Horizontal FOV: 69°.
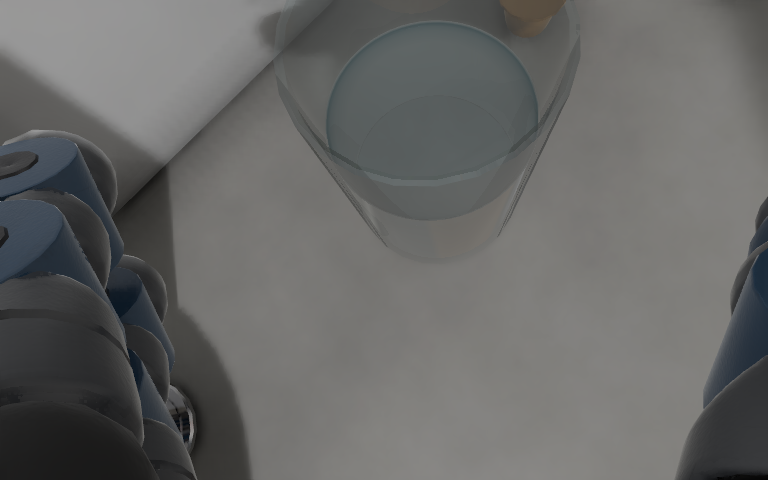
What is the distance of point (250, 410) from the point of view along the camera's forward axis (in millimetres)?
295

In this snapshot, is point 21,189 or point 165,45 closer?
point 21,189

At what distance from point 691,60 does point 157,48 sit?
0.911ft

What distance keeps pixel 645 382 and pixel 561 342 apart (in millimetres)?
43

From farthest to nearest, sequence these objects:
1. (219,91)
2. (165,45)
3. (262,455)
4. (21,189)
(219,91), (262,455), (165,45), (21,189)

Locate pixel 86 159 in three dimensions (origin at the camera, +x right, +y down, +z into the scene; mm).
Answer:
(-54, -15, 103)

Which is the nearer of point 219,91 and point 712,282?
point 712,282

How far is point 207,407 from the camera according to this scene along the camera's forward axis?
0.979 ft

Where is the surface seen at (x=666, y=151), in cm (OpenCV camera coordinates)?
(14.9, -4.7, 29.8)

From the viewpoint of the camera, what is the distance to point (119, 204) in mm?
325

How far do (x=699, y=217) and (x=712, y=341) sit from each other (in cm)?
6.3

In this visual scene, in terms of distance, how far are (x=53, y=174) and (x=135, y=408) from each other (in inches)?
1.80

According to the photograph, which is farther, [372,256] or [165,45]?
[372,256]

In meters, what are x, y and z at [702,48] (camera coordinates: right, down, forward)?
(0.174, -0.105, 0.307)

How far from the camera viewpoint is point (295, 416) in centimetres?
29.2

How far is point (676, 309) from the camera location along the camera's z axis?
28.0 centimetres

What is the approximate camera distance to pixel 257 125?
0.330 metres

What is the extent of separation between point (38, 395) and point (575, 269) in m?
0.270

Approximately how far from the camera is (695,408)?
270mm

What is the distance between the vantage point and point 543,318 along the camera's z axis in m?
0.287

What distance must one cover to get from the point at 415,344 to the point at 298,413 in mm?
70

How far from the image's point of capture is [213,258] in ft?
1.036

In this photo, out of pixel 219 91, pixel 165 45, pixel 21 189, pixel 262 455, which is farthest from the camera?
pixel 219 91
